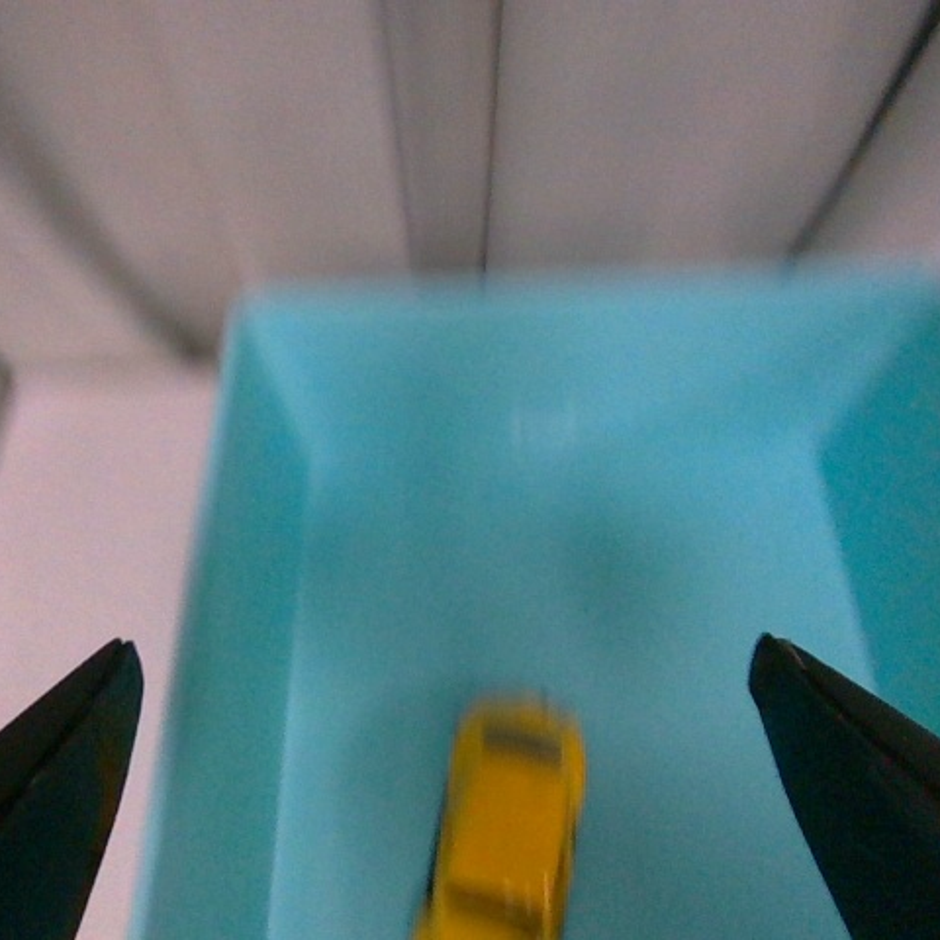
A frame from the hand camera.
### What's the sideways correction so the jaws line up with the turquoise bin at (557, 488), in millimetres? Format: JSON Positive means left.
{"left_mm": -78}

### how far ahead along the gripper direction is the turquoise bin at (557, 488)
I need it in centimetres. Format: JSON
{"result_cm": 22.4}

